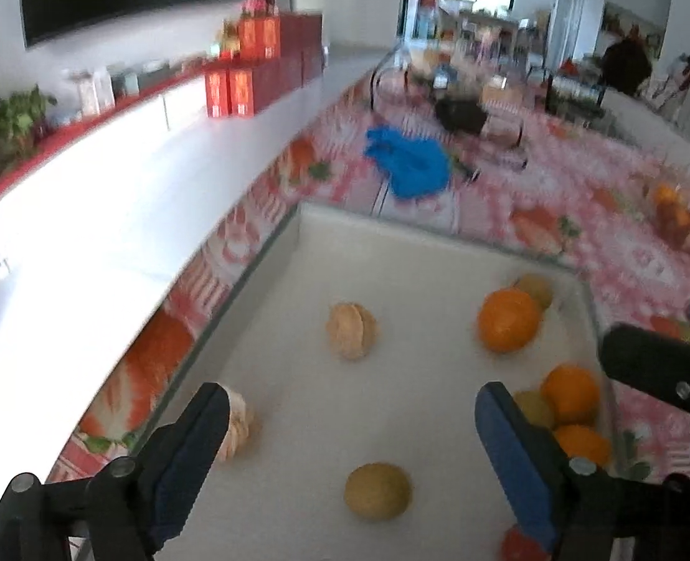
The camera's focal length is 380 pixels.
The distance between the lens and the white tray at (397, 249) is 26 cm.
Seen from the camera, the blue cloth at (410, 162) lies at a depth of 37 cm.
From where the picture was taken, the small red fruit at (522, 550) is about 11 cm away.
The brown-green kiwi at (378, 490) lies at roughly 13 cm from the camera.
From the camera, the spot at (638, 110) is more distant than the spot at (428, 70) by 53 cm.
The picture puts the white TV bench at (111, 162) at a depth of 143 cm.
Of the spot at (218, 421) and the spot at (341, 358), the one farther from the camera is the spot at (341, 358).
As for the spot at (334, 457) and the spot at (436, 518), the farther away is the spot at (334, 457).
